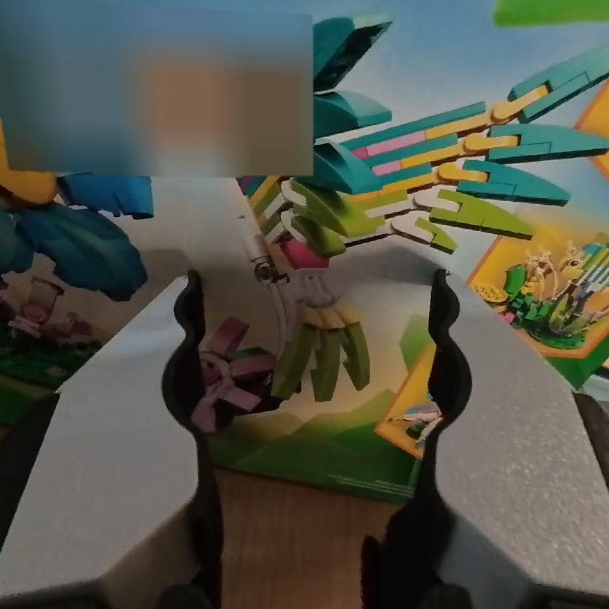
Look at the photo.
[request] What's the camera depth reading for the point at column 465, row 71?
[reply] 11.0 centimetres
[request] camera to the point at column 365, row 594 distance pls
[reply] 17.7 centimetres
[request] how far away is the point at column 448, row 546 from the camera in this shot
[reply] 6.7 centimetres
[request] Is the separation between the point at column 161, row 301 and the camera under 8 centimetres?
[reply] no
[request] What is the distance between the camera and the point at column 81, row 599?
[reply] 5.9 centimetres
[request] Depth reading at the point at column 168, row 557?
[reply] 6.7 centimetres
